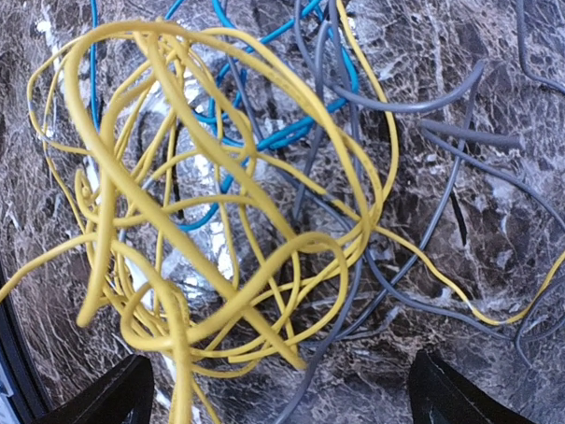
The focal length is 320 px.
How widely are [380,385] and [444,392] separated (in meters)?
0.031

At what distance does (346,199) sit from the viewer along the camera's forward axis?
9.6cm

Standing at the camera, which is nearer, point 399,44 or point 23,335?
point 399,44

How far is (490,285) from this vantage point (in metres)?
0.088

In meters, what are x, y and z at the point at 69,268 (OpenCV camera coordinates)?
(-0.097, 0.026, 0.123)

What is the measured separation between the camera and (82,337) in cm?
12.6

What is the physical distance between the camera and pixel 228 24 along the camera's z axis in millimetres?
81

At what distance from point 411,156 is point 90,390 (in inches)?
4.44

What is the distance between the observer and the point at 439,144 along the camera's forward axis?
0.285 feet

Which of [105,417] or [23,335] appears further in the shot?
[23,335]

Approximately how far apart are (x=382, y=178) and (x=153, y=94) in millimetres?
85

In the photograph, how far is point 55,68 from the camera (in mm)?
117

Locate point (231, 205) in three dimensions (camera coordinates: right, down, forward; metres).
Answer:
(-0.017, -0.002, 0.104)

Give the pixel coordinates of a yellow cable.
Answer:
(177, 224)

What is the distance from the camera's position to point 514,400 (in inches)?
3.45

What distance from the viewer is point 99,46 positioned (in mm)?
110

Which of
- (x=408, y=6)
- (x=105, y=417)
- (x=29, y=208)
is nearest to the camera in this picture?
(x=105, y=417)

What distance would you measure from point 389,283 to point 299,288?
0.091 ft
